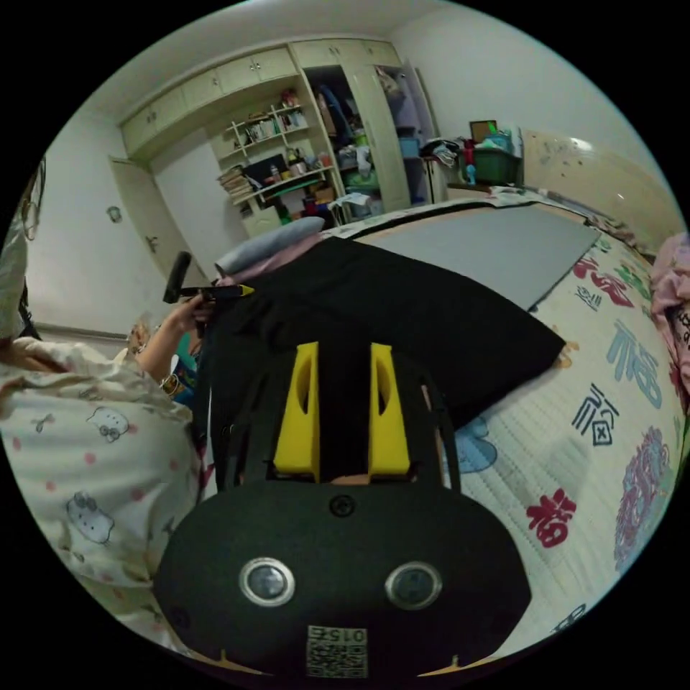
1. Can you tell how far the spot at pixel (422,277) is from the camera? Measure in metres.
0.380 metres.
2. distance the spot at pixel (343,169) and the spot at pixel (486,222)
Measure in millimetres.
2710 millimetres.
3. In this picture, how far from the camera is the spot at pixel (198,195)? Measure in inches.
88.8 inches.
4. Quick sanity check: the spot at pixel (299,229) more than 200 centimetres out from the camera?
No.
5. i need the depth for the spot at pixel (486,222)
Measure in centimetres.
60.4 centimetres.
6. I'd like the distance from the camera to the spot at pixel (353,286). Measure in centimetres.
42.0 centimetres.
